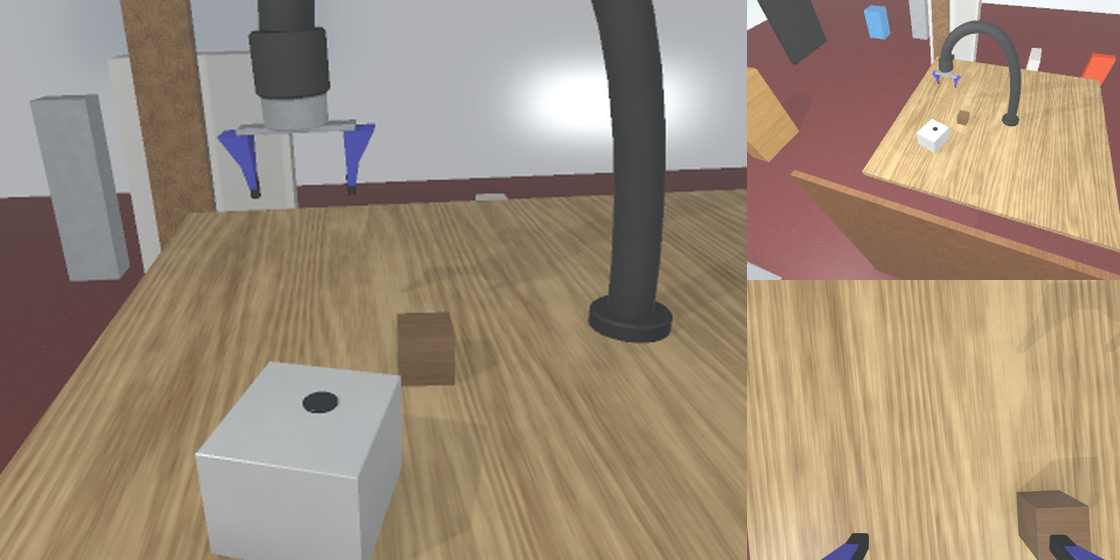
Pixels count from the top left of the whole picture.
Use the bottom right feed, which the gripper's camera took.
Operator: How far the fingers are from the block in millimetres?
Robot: 167 mm
